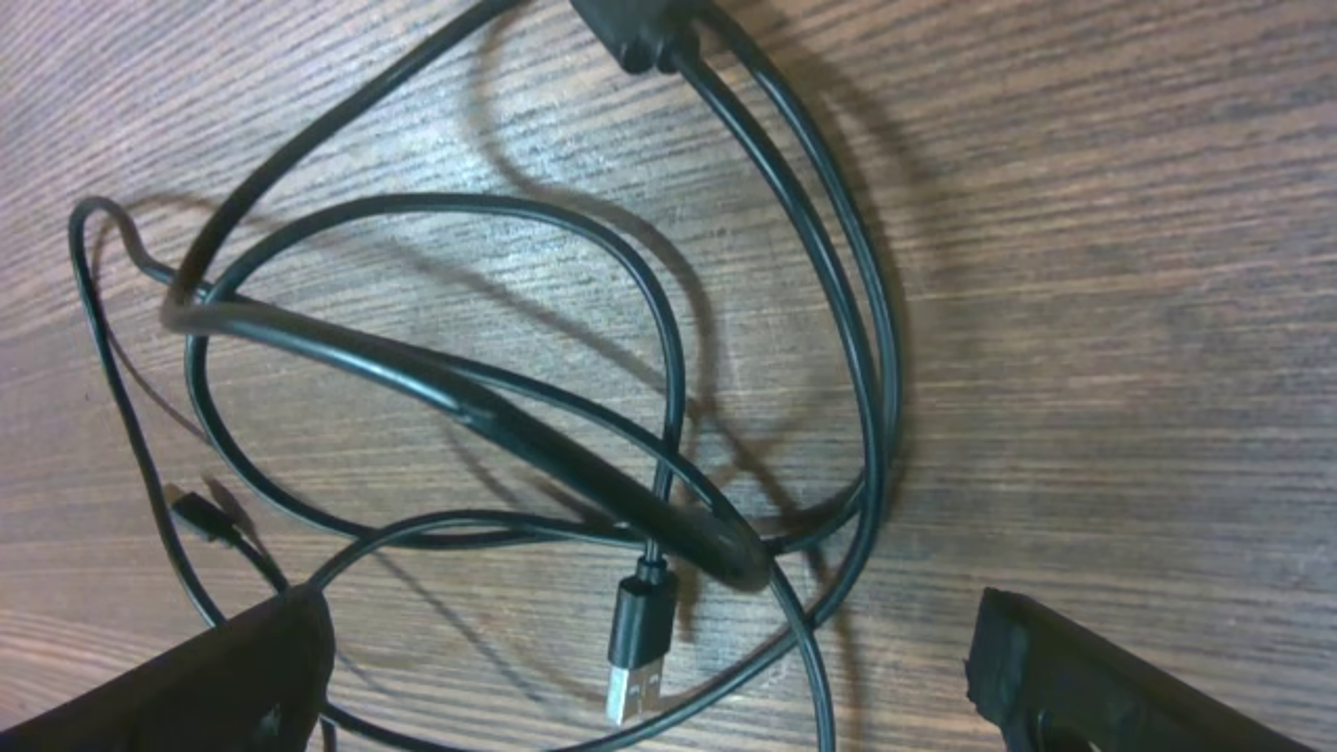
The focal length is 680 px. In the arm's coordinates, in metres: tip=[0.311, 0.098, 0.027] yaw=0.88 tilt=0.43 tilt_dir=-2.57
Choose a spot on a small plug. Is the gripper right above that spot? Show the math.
Small plug: at (648, 592)
Where the gripper would land: (743, 503)
Error right in the image ≈ -0.015 m
Error up in the image ≈ -0.016 m
Image right, in the arm's axes = (cos(yaw), sin(yaw)) = (cos(0.88), sin(0.88)) = (0.637, 0.771)
Image up, in the arm's axes = (-sin(yaw), cos(yaw)) = (-0.771, 0.637)
Move = error right * image right + error up * image up = -0.015 * (0.637, 0.771) + (-0.016) * (-0.771, 0.637) = (0.003, -0.022) m
Goal = tip + move = (0.311, 0.098) + (0.003, -0.022) = (0.314, 0.076) m
Distance to move = sqrt(0.003^2 + (-0.022)^2) = 0.022 m
Lined up (within 0.02 m)? 0.022 >= 0.02, so no
